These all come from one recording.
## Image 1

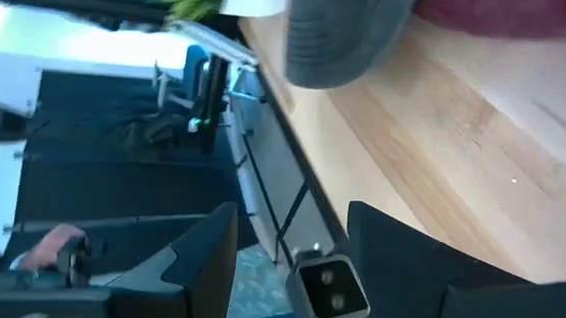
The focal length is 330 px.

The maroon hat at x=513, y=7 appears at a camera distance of 0.5 feet.
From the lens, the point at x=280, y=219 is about 8.0 feet away.
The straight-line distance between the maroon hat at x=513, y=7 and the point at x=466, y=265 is 0.5 feet.
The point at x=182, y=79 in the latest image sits 9.3 feet from the camera.
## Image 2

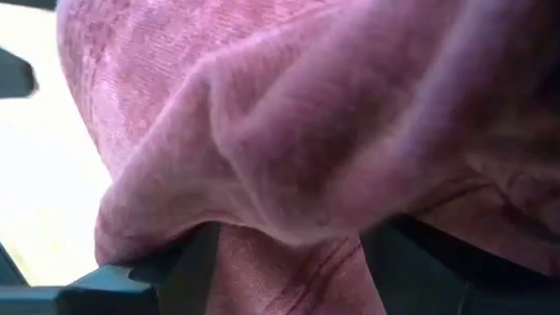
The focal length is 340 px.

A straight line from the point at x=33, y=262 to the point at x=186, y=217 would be 0.9 feet long.
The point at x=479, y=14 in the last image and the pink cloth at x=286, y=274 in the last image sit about 0.3 feet from each other.
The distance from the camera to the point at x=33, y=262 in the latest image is 0.9 feet.
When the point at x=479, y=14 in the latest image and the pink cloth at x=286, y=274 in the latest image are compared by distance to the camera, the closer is the point at x=479, y=14 in the latest image.
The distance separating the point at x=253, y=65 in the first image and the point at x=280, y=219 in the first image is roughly 6.7 feet.
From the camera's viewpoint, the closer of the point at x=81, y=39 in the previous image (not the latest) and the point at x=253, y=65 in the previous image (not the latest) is the point at x=253, y=65 in the previous image (not the latest).
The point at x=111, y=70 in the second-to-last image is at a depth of 10.1 feet.
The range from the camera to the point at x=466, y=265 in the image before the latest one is 0.2 feet.
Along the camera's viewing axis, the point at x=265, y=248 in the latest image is 0.3 feet out.
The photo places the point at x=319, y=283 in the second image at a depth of 0.3 feet.
